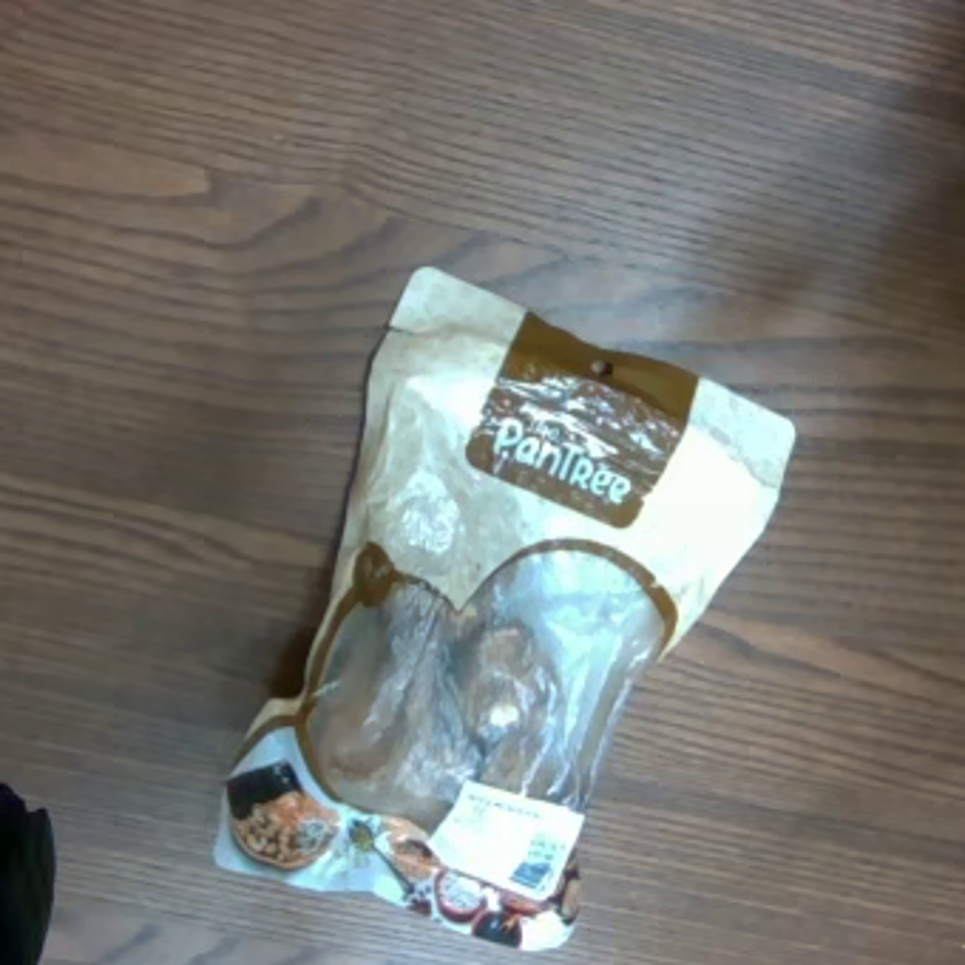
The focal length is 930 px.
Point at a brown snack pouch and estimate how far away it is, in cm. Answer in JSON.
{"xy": [569, 469], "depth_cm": 33.3}
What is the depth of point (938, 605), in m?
0.37
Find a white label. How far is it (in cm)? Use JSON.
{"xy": [506, 838], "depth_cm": 32.8}
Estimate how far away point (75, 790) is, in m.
0.35
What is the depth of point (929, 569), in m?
0.37
